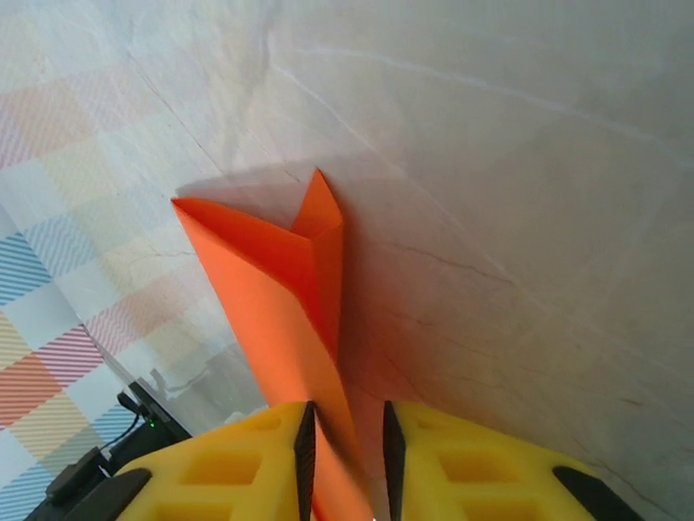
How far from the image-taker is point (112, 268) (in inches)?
10.61

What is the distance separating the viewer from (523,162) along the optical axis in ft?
0.172

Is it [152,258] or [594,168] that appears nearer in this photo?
[594,168]

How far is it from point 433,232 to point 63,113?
171mm

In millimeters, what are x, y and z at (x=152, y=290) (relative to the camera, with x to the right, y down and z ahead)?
(-100, 15, 225)

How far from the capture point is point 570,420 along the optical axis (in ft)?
0.228

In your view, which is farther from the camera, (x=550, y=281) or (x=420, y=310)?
(x=420, y=310)

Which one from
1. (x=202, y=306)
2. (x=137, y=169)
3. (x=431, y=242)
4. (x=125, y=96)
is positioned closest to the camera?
(x=431, y=242)

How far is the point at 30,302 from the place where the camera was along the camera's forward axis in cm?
65.7

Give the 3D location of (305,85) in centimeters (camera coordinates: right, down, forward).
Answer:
(-0.6, -2.9, 7.1)

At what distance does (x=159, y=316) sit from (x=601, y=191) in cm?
23.9

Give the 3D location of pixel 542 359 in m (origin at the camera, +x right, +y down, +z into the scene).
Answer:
(0.032, 0.015, 0.067)

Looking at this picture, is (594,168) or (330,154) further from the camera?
(330,154)

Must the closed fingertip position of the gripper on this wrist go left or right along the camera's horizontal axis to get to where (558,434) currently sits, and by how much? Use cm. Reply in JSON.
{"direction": "right", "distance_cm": 3.6}

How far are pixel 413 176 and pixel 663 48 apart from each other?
0.109ft

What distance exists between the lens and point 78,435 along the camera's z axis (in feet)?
2.433

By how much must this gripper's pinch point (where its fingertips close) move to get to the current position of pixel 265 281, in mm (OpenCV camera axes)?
(-20, -30, 8)

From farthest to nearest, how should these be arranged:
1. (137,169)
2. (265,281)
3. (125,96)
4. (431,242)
(137,169)
(125,96)
(265,281)
(431,242)

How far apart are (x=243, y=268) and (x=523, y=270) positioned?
7.1cm

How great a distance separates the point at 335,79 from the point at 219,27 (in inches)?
1.14

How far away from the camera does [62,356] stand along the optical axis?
0.702m

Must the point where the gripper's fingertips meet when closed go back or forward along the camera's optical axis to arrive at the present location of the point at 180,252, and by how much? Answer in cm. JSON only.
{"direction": "forward", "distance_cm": 6.8}

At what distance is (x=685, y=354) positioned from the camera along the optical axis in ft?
0.168

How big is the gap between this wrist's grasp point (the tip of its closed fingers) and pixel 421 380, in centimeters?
1.8

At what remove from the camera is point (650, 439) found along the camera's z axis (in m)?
0.061

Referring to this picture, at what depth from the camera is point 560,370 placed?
0.066 meters
